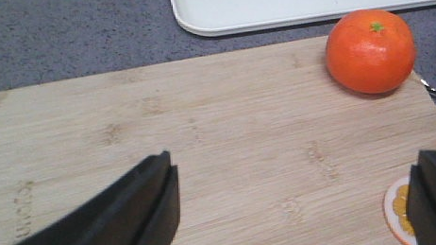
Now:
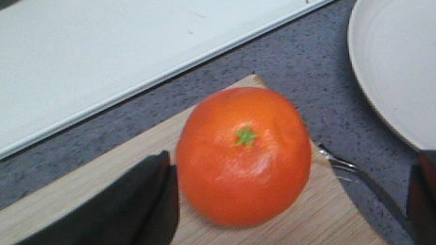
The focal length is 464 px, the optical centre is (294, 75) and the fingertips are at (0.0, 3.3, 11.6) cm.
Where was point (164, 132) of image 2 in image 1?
[314, 42]
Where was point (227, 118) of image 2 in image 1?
[367, 17]
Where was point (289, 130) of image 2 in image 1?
[404, 33]
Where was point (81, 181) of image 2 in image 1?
[263, 52]
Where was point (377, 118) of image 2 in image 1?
out of view
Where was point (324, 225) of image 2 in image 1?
[414, 112]
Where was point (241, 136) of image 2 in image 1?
[374, 26]
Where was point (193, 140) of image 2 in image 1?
[344, 25]
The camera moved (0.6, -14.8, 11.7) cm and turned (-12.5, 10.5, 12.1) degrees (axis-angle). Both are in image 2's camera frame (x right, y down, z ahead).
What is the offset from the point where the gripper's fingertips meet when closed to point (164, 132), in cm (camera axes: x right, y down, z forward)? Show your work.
In image 1: (314, 42)
Lens distortion: small
Without the rotation = (314, 42) rotated by (12.5, -10.5, -12.1) degrees = (209, -58)
Shift in y = -58 − 132 = -190 px
Pixels from centre = -58 − 75 = -133 px
Depth = (focal length × move down − pixels from centre × move ahead) / shift = (464 × (-14.8) − (-133) × 11.7) / (-190) = (-6867.2 − (-1556.1)) / (-190) = -5311.1 / (-190) = 28.0 cm
Right of the camera = (x − centre x) × depth / focal length = (164 − 294) × 28.0 / 464 = -7.8 cm
Down from the camera = (y − centre y) × depth / focal length = (132 − 75) × 28.0 / 464 = 3.4 cm
Offset = (right, down, depth) − fingertips = (-7.8, 3.4, 28.0) − (0.0, 3.3, 11.6) = (-7.8, 0.1, 16.4) cm
If I closed now, would that point be between the fingertips? no
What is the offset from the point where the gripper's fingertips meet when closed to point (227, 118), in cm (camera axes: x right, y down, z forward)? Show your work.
In image 1: (367, 17)
Lens distortion: small
Without the rotation = (367, 17) rotated by (12.5, -10.5, -12.1) degrees = (258, -95)
Shift in y = -95 − 118 = -213 px
Pixels from centre = -95 − 75 = -170 px
Depth = (focal length × move down − pixels from centre × move ahead) / shift = (464 × (-14.8) − (-170) × 11.7) / (-213) = (-6867.2 − (-1989)) / (-213) = -4878.2 / (-213) = 22.9 cm
Right of the camera = (x − centre x) × depth / focal length = (227 − 294) × 22.9 / 464 = -3.3 cm
Down from the camera = (y − centre y) × depth / focal length = (118 − 75) × 22.9 / 464 = 2.1 cm
Offset = (right, down, depth) − fingertips = (-3.3, 2.1, 22.9) − (0.0, 3.3, 11.6) = (-3.3, -1.2, 11.3) cm
If I closed now, would that point be between the fingertips? no
